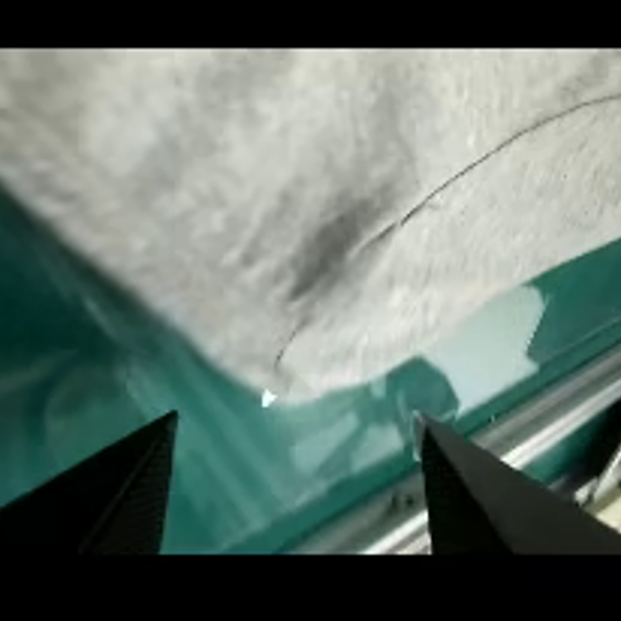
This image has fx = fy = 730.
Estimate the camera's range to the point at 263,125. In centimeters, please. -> approx. 13.1 cm
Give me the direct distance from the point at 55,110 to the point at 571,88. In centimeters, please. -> approx. 13.1 cm
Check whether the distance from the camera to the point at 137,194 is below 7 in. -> yep
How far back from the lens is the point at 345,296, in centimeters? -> approx. 18.0 cm
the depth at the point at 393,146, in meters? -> approx. 0.155 m
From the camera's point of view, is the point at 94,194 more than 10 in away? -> nope
